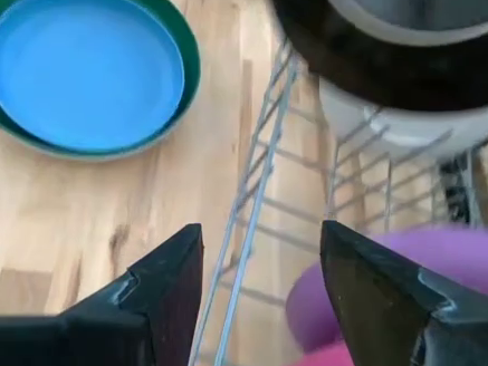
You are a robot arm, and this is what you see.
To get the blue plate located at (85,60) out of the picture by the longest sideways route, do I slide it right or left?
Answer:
right
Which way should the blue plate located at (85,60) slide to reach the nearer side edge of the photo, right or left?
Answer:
left
